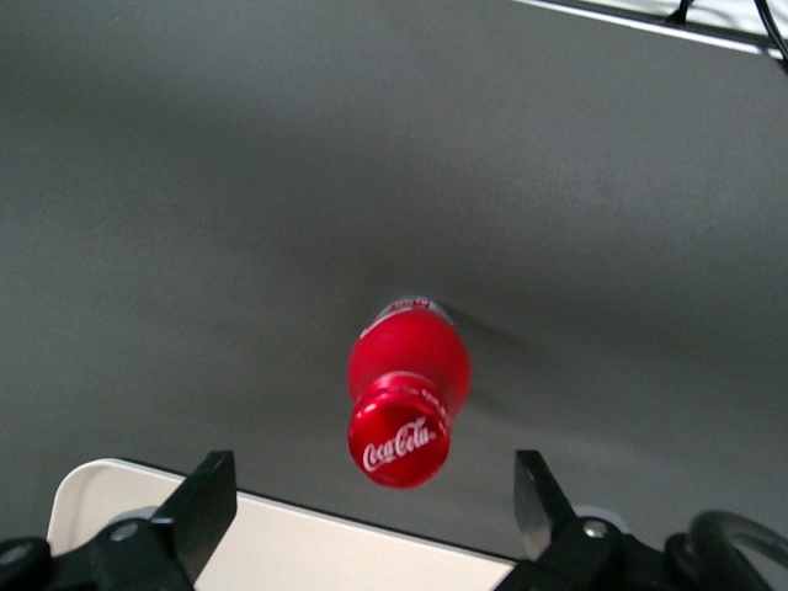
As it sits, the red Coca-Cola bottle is 18.4 cm tall.
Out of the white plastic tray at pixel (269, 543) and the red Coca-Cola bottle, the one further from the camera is the white plastic tray.
